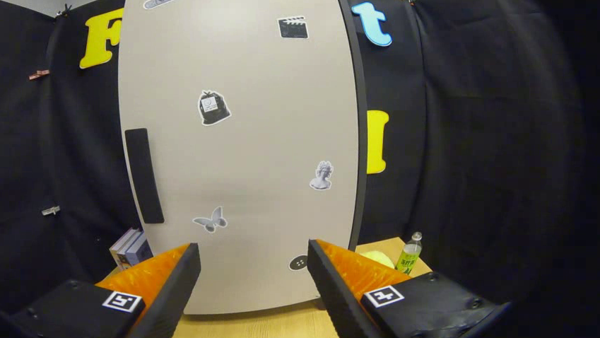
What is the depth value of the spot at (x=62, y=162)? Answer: Approximately 557 millimetres.
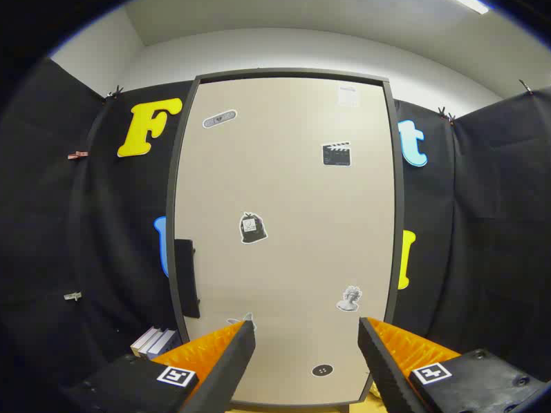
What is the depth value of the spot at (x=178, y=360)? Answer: Approximately 85 millimetres.
